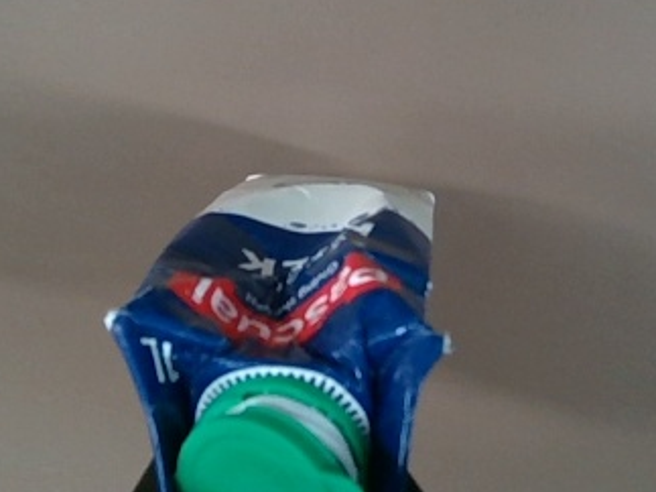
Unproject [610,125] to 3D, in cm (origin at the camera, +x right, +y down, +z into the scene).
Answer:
(12.8, -5.5, 35.2)

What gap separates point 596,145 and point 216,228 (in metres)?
0.24

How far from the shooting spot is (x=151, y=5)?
0.35m

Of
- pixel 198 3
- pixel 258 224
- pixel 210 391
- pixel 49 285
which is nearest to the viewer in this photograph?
pixel 210 391

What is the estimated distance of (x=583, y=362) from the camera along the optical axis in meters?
0.39

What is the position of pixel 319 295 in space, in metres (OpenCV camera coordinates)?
(-0.001, 0.009, 0.151)

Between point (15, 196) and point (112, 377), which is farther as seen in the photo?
point (112, 377)

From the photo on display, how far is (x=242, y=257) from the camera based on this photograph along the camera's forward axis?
16.3cm

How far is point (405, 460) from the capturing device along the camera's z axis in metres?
0.14

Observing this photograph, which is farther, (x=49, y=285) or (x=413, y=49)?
(x=49, y=285)

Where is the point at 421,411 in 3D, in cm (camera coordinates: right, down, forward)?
(4.8, 8.4, 40.7)

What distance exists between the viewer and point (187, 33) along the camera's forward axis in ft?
1.15

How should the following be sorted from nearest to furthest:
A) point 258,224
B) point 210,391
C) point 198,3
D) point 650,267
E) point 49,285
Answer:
point 210,391 < point 258,224 < point 198,3 < point 650,267 < point 49,285

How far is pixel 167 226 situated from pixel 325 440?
0.27 meters

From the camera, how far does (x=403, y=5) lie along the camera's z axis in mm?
341

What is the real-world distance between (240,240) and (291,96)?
0.656 feet

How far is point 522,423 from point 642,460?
66 millimetres

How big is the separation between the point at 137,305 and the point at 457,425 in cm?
30.1

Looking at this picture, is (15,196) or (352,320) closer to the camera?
(352,320)

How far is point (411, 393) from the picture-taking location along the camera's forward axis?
0.13 meters

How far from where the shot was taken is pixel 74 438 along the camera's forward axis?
427 millimetres

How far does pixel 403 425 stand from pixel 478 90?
0.807 feet

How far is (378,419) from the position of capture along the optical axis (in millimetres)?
135
